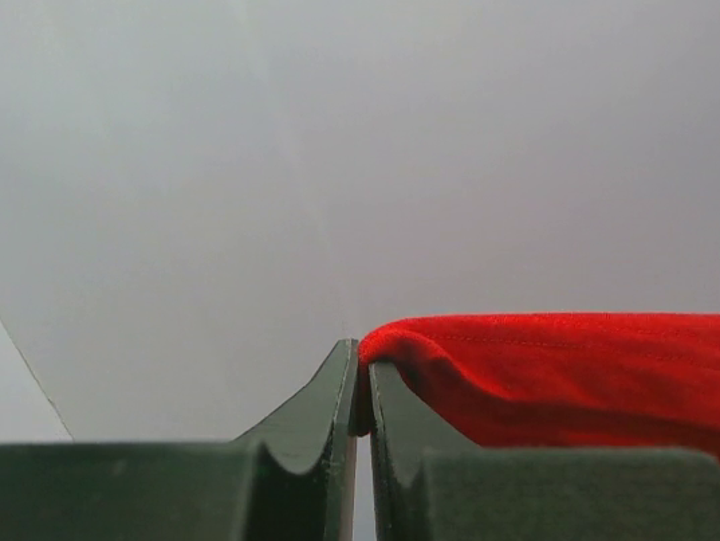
Q1. Is the spot at pixel (229,87) out past 1m from the camera?
A1. no

Q2. Is the spot at pixel (595,153) out past 1.5m from the camera?
A2. no

Q3. Is the spot at pixel (191,134) out past 0.81m from the camera?
A3. no

Q4. Is the spot at pixel (396,218) out past 0.3m from the camera?
A4. yes

Q5. Is the spot at pixel (645,125) out past 0.2m from the camera?
A5. yes

Q6. Is the spot at pixel (709,208) out past 0.3m from the camera?
A6. yes

Q7. Report the depth value at the spot at pixel (620,356). (Unit: metres) Number only.
A7. 0.140

